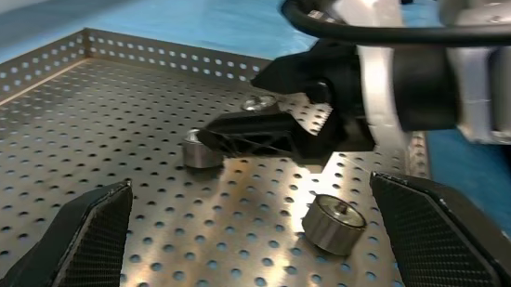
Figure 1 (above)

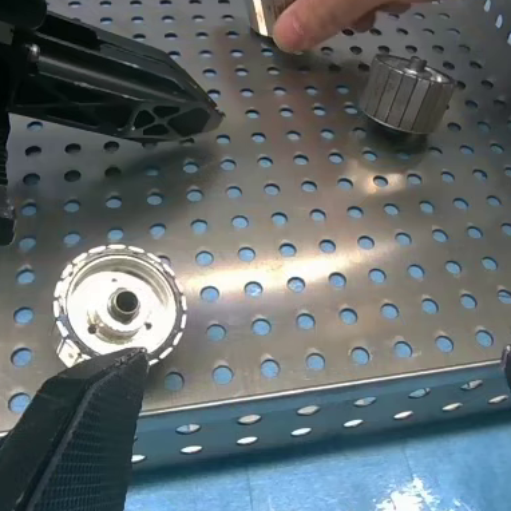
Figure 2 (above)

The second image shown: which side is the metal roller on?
right

